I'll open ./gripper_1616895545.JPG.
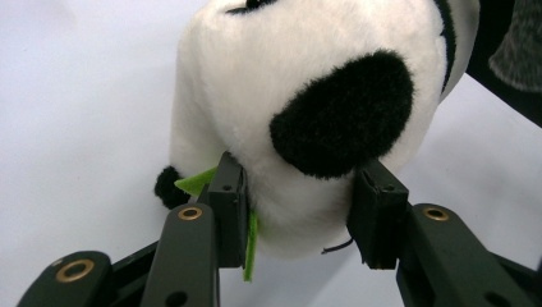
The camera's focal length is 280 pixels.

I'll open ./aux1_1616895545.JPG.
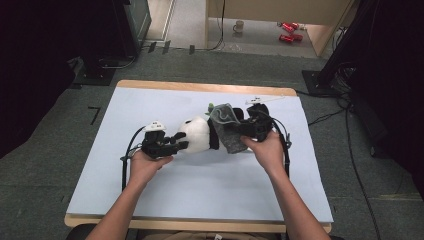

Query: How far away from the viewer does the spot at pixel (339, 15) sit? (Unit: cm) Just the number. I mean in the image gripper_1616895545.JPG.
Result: 9.0
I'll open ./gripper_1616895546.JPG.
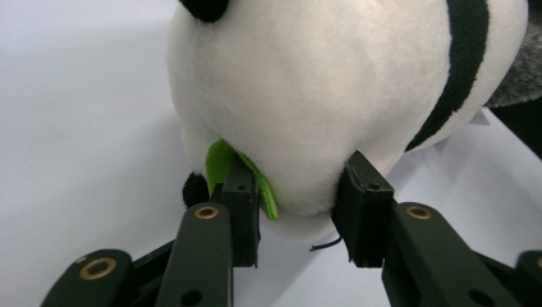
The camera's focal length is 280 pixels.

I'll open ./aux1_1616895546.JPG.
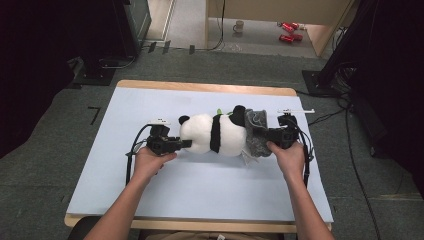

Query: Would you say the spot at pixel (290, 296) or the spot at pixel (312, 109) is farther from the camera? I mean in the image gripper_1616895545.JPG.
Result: spot at pixel (290, 296)
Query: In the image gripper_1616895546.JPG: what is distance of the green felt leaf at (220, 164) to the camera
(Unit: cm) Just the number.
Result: 9.9
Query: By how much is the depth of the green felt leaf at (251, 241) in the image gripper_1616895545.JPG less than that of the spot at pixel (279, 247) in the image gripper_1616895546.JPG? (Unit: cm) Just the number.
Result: 6.9
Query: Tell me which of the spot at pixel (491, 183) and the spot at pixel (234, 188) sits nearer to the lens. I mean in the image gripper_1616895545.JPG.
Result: spot at pixel (234, 188)
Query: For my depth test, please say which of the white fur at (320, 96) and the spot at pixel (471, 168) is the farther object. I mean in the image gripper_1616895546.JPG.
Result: spot at pixel (471, 168)
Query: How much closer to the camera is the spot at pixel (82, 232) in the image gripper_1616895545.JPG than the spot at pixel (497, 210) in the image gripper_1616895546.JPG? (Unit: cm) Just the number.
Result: 15.3
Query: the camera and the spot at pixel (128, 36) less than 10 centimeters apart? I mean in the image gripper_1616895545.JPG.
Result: No.
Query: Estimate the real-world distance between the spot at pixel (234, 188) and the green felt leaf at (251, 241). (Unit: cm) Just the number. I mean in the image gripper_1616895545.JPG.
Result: 2.4
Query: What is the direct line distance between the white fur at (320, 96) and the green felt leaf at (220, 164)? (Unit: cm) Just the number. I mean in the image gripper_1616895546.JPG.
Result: 4.2
